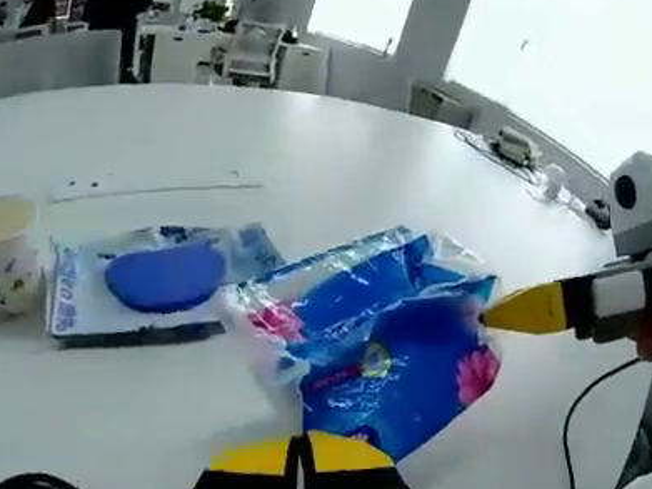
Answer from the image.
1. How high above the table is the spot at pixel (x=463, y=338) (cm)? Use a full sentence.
Relative to the table, the height of the spot at pixel (x=463, y=338) is 11.1 cm.
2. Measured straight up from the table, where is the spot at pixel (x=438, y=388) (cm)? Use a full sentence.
Relative to the table, the height of the spot at pixel (x=438, y=388) is 9.8 cm.
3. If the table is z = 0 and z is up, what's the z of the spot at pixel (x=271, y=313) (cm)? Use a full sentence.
Relative to the table, the height of the spot at pixel (x=271, y=313) is 11.4 cm.
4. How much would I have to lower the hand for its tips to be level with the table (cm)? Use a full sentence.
The tool tip's height over the table is 10.4 cm.
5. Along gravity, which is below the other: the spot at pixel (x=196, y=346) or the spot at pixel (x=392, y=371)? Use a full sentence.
The one that's lower is the spot at pixel (x=196, y=346).
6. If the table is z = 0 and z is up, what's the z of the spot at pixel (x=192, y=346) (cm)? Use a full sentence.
The spot at pixel (x=192, y=346) is 0.0 cm above the table.
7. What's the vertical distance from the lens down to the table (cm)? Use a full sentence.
The camera is 22.2 cm above the table.
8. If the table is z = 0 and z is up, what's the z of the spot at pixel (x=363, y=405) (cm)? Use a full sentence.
Relative to the table, the height of the spot at pixel (x=363, y=405) is 10.8 cm.
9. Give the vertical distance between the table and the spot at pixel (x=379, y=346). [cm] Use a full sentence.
Relative to the table, the height of the spot at pixel (x=379, y=346) is 11.0 cm.
